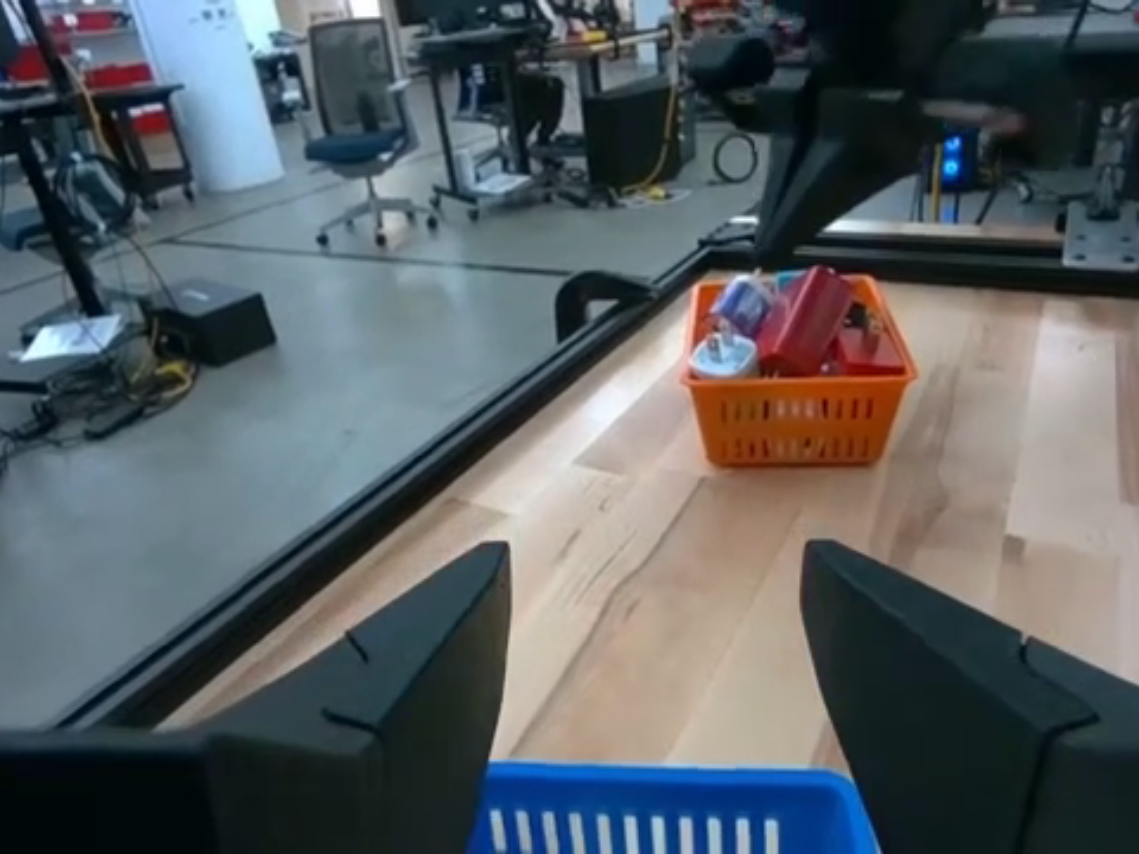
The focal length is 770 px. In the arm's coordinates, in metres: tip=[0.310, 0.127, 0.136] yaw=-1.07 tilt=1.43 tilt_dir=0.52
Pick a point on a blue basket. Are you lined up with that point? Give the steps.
Blue basket: pixel (561, 807)
Spot straight below the gripper: below the image
Gap right in the image ≈ -0.029 m
Gap up in the image ≈ 0.040 m
Image right, in the arm's axes = (cos(yaw), sin(yaw)) = (cos(-1.07), sin(-1.07)) = (0.480, -0.877)
Image up, in the arm's axes = (-sin(yaw), cos(yaw)) = (0.877, 0.480)
Move = gap right * image right + gap up * image up = -0.029 * (0.480, -0.877) + 0.040 * (0.877, 0.480) = (0.021, 0.045) m
Goal = tip + move = (0.310, 0.127) + (0.021, 0.045) = (0.331, 0.172) m
Distance to move = sqrt(0.021^2 + 0.045^2) = 0.050 m
Lined up (within 0.02 m)? 0.050 >= 0.02, so no
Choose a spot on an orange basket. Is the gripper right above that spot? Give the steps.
Orange basket: pixel (817, 418)
Spot straight below the gripper: below the image
Gap right in the image ≈ 0.090 m
Gap up in the image ≈ 0.255 m
Image right, in the arm's axes = (cos(yaw), sin(yaw)) = (cos(-1.07), sin(-1.07)) = (0.480, -0.877)
Image up, in the arm's axes = (-sin(yaw), cos(yaw)) = (0.877, 0.480)
Move = gap right * image right + gap up * image up = 0.090 * (0.480, -0.877) + 0.255 * (0.877, 0.480) = (0.267, 0.043) m
Goal = tip + move = (0.310, 0.127) + (0.267, 0.043) = (0.577, 0.170) m
Distance to move = sqrt(0.267^2 + 0.043^2) = 0.270 m
Lined up (within 0.02 m)? 0.270 >= 0.02, so no
